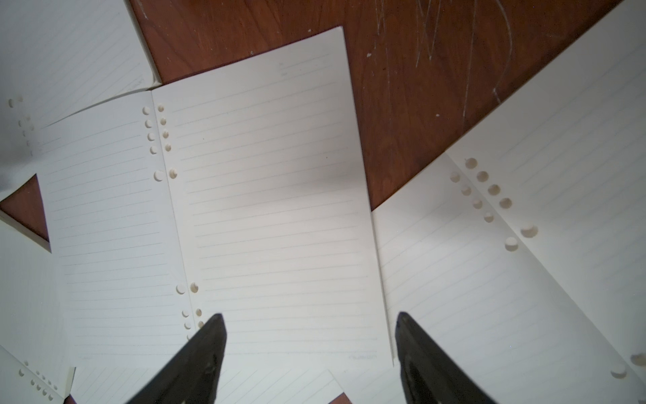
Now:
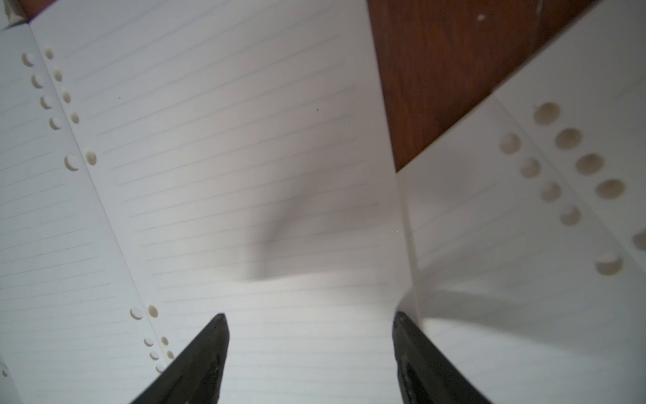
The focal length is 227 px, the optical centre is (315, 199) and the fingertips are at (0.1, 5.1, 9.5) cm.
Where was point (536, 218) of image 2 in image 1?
[471, 218]
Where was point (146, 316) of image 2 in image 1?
[187, 292]
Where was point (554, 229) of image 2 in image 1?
[480, 224]
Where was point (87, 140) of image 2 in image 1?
[173, 162]
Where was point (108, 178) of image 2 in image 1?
[182, 188]
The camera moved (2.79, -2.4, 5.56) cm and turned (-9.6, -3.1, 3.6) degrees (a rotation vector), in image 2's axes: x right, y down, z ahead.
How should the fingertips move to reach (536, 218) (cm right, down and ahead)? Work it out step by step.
Match in image 1: (471, 218)
Lens distortion: small
With the camera's turn undone = (471, 218) rotated by (9.6, 3.1, -3.6) degrees = (490, 169)
Parallax in y = 169 - 218 = -49 px
Pixels from centre = 169 - 199 = -30 px
Depth = (focal length × move down - pixels from centre × move ahead) / parallax = (227 × (-2.4) - (-30) × 5.56) / (-49) = (-544.8 - (-166.8)) / (-49) = -378 / (-49) = 7.7 cm
Right of the camera = (x - centre x) × depth / focal length = (536 - 315) × 7.7 / 227 = 7.5 cm
Down from the camera = (y - centre y) × depth / focal length = (218 - 199) × 7.7 / 227 = 0.6 cm
Offset = (right, down, depth) - fingertips = (7.5, 0.6, 7.7) - (0.1, 5.1, 9.5) = (7.4, -4.5, -1.8) cm
If I closed now, would that point be between the fingertips? no
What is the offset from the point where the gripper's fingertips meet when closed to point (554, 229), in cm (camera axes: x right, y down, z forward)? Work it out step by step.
Match in image 1: (480, 224)
Lens distortion: small
With the camera's turn undone = (480, 224) rotated by (9.6, 3.1, -3.6) degrees = (500, 175)
Parallax in x = 500 - 554 = -54 px
Pixels from centre = 500 - 315 = 185 px
Depth = (focal length × move right - pixels from centre × move ahead) / parallax = (227 × 2.79 - 185 × 5.56) / (-54) = (633.33 - 1028.6) / (-54) = -395.27 / (-54) = 7.3 cm
Right of the camera = (x - centre x) × depth / focal length = (554 - 315) × 7.3 / 227 = 7.7 cm
Down from the camera = (y - centre y) × depth / focal length = (229 - 199) × 7.3 / 227 = 1.0 cm
Offset = (right, down, depth) - fingertips = (7.7, 1.0, 7.3) - (0.1, 5.1, 9.5) = (7.6, -4.1, -2.2) cm
If I closed now, would that point be between the fingertips? no
